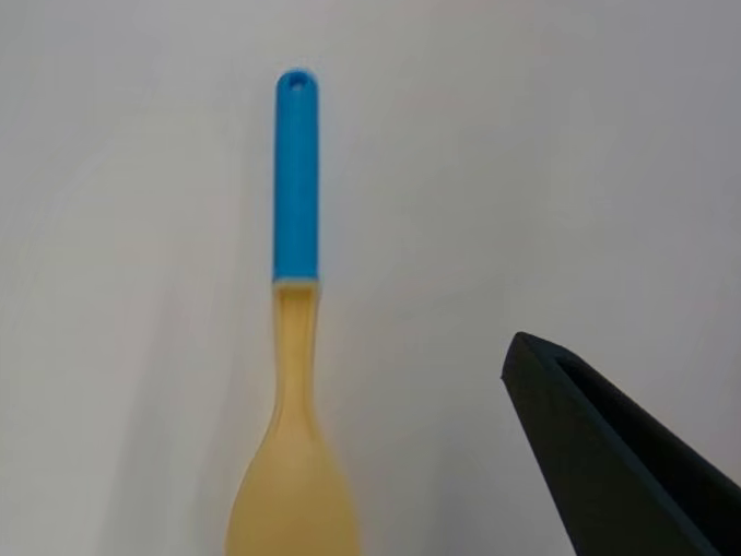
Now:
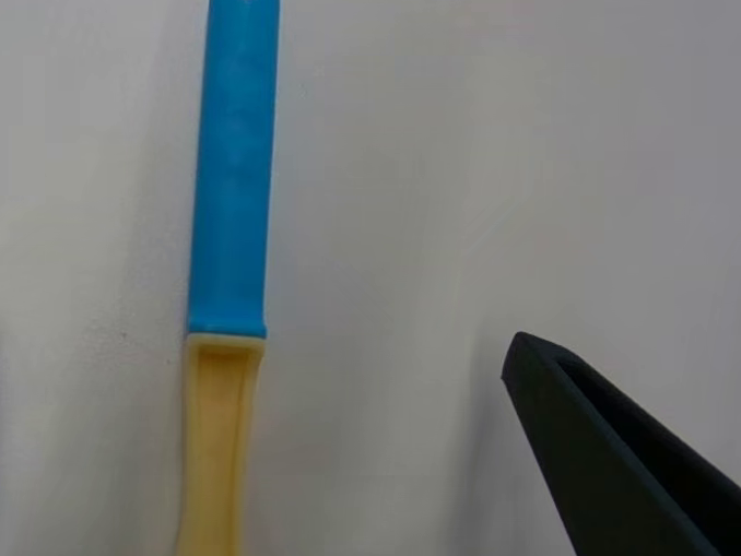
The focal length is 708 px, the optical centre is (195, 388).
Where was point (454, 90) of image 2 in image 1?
[436, 119]
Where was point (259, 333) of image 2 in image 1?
[314, 277]
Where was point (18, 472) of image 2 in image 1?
[179, 373]
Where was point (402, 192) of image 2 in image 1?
[406, 186]
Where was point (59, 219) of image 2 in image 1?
[196, 224]
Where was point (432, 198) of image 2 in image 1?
[426, 187]
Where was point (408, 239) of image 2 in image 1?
[411, 215]
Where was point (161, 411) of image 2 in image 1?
[262, 331]
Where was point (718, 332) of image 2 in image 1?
[635, 254]
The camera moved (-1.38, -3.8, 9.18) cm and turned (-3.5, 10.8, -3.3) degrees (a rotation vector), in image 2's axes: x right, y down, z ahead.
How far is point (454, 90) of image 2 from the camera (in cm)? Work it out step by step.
In image 1: (436, 119)
Lens distortion: small
With the camera's turn undone = (436, 119) rotated by (3.5, -10.8, 3.3) degrees = (314, 93)
Disparity in x = 314 - 454 = -140 px
Pixels from centre = 314 - 195 = 119 px
Depth = (focal length * move right - pixels from centre * move ahead) / disparity = (708 * (-1.38) - 119 * 9.18) / (-140) = (-977.04 - 1092.42) / (-140) = -2069.46 / (-140) = 14.8 cm
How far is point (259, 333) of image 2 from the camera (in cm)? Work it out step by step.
In image 1: (314, 277)
Lens distortion: small
With the camera's turn undone = (314, 277) rotated by (3.5, -10.8, 3.3) degrees = (187, 237)
Disparity in y = 237 - 333 = -96 px
Pixels from centre = 237 - 388 = -151 px
Depth = (focal length * move down - pixels from centre * move ahead) / disparity = (708 * (-3.8) - (-151) * 9.18) / (-96) = (-2690.4 - (-1386.18)) / (-96) = -1304.22 / (-96) = 13.6 cm
